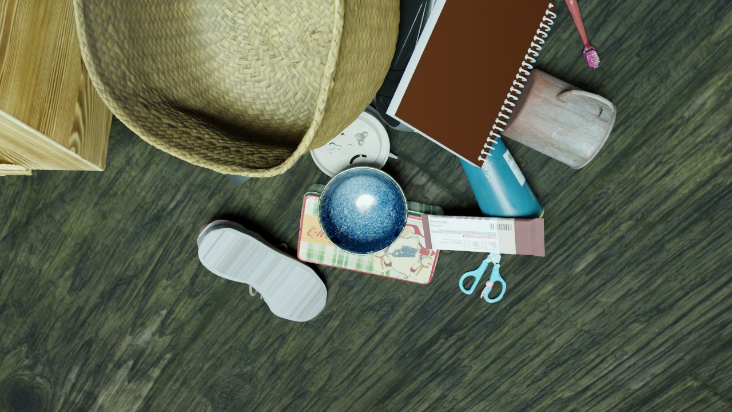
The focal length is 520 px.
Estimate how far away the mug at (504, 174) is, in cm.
69.5
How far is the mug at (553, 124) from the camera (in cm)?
62.5
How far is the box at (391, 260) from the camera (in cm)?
76.4
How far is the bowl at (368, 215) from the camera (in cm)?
68.9
